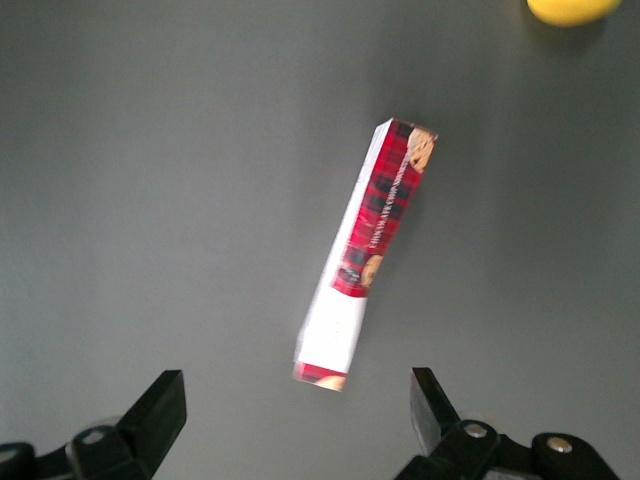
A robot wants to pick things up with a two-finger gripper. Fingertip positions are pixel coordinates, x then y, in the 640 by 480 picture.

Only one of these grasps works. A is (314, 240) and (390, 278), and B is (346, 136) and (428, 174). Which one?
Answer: A

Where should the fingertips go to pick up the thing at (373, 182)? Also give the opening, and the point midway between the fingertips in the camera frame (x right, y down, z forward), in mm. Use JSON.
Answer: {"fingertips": [[324, 245], [385, 265]], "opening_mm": 57, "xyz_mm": [28, 9, 344]}

